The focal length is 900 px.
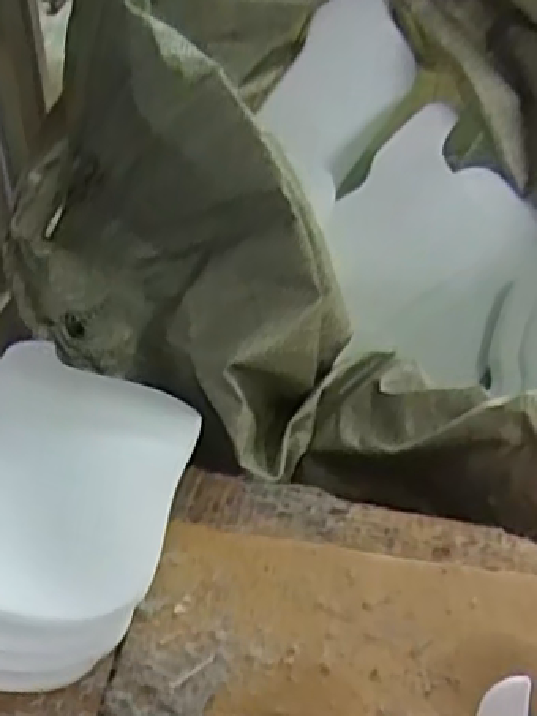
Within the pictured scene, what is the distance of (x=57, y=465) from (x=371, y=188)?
0.467m

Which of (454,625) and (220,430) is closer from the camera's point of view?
(454,625)

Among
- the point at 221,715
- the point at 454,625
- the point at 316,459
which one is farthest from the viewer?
the point at 316,459

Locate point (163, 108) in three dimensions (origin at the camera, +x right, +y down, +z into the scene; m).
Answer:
(-0.062, -0.141, 0.554)

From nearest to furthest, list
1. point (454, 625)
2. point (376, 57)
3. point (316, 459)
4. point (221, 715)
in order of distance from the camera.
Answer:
point (221, 715) → point (454, 625) → point (316, 459) → point (376, 57)

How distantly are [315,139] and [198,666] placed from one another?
2.024ft

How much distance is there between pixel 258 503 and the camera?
19.99 inches

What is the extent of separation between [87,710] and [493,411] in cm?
28.5

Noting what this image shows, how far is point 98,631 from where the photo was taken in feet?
1.330

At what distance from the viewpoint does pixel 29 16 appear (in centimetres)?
94.8

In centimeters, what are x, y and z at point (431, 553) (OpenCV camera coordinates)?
(8.9, 10.7, 48.7)

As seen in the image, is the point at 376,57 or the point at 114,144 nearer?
the point at 114,144

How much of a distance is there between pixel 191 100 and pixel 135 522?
251 mm

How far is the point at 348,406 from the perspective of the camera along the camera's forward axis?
0.584 metres

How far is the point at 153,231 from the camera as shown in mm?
605

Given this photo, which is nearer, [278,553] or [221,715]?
[221,715]

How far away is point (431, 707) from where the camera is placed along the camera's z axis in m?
0.409

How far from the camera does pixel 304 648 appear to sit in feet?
1.402

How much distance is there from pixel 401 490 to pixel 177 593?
19.2 centimetres

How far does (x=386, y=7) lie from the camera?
32.86 inches

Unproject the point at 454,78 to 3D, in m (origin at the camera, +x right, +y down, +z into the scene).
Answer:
(0.164, -0.243, 0.887)

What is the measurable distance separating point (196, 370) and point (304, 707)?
0.213m

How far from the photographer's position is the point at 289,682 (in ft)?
1.359
